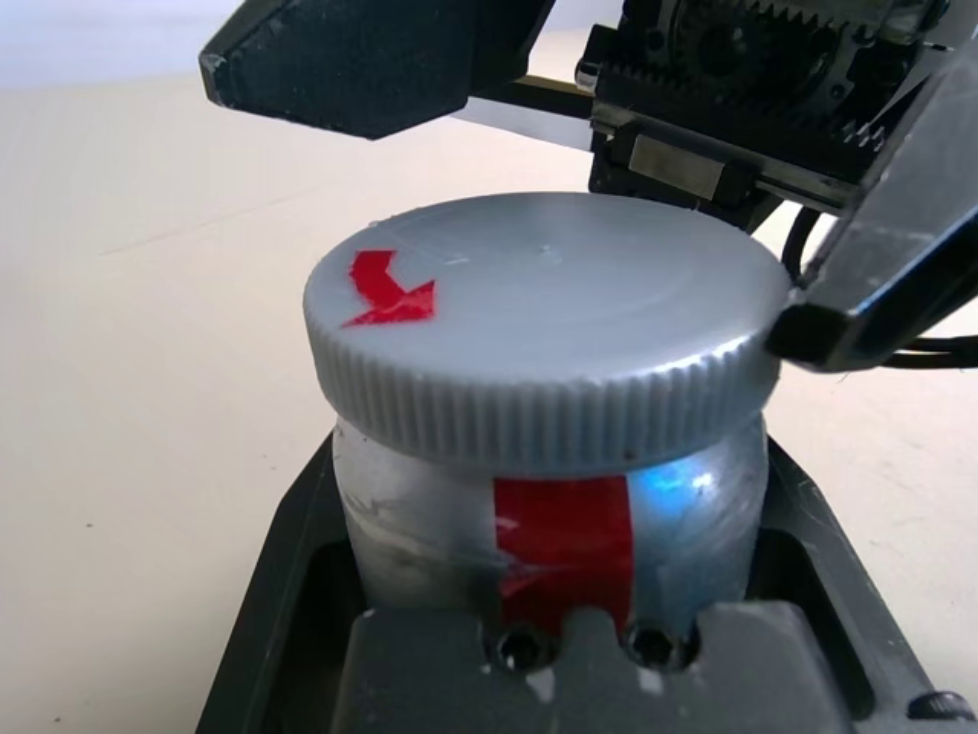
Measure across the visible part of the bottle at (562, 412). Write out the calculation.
Actual size ≈ 5.6 cm
Opposite edges: (321, 385), (764, 436)
Size in the image = √((764 - 321)² + (436 - 385)²) = 446 px
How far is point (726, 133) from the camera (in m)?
0.12
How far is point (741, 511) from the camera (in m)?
0.07
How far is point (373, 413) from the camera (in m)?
0.07
